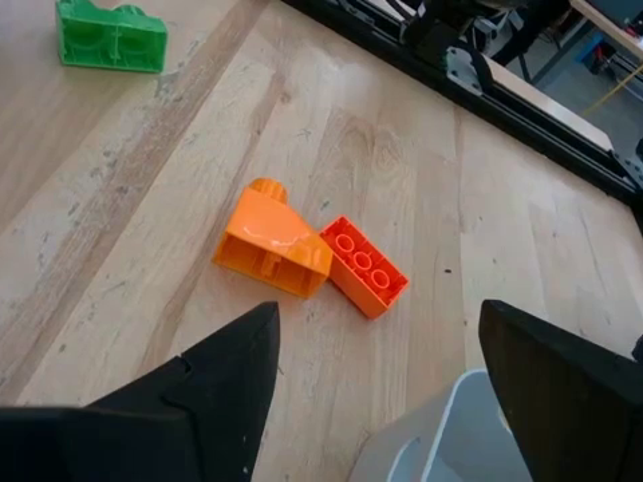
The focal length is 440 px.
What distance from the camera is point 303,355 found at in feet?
0.816

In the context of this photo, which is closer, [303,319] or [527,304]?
[303,319]

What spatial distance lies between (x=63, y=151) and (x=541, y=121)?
0.551m

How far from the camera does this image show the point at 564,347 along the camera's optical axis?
0.244ft

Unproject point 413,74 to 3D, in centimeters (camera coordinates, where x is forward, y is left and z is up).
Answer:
(49.4, -10.6, 19.1)

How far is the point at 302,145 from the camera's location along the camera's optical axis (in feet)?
1.141

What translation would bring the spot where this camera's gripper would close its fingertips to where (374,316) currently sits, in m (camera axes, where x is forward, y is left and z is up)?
(0.166, -0.019, -0.029)

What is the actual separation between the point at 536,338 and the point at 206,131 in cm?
27.8

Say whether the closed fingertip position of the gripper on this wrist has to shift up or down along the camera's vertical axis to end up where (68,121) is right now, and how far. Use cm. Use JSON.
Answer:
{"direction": "up", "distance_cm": 9.1}

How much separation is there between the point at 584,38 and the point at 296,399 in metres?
2.673

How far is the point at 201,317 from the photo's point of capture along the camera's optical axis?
0.235 metres

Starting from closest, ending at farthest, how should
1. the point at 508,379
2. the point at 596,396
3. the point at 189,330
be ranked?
the point at 596,396
the point at 508,379
the point at 189,330

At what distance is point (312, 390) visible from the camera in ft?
0.785

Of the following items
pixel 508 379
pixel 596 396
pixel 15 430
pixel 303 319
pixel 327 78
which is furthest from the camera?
pixel 327 78

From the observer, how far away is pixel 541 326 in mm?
86

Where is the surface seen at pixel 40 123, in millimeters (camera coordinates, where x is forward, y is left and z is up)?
(257, 163, 68)

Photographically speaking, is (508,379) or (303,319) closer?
(508,379)

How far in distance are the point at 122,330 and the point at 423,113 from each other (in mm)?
373

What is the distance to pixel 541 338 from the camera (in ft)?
0.260

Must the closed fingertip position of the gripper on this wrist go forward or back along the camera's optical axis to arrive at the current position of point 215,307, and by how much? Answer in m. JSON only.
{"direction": "forward", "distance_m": 0.133}

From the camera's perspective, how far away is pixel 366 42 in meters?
0.477

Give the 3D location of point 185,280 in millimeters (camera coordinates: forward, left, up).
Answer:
(242, 75, -22)

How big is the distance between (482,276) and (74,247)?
29.4 cm

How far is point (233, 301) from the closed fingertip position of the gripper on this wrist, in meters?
0.154

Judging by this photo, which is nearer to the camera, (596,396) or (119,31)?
(596,396)

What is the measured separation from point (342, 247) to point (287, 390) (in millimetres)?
98

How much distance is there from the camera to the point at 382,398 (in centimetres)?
25.5
